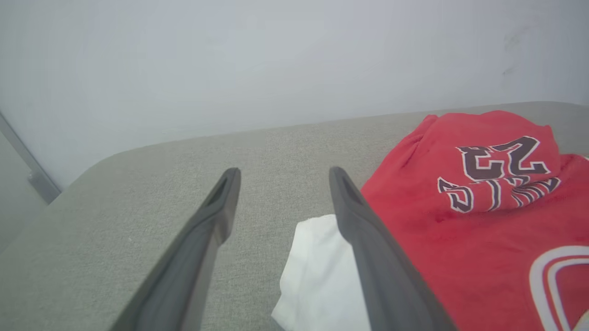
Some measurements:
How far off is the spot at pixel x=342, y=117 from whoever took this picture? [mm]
672 mm.

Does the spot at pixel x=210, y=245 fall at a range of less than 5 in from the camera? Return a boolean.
True

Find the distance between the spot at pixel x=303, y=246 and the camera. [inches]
The camera is 8.5 in from the spot at pixel x=303, y=246.

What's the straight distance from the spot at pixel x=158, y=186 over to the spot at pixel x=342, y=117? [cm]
Approximately 51.6 cm.

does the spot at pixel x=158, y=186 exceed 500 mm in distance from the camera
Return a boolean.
False

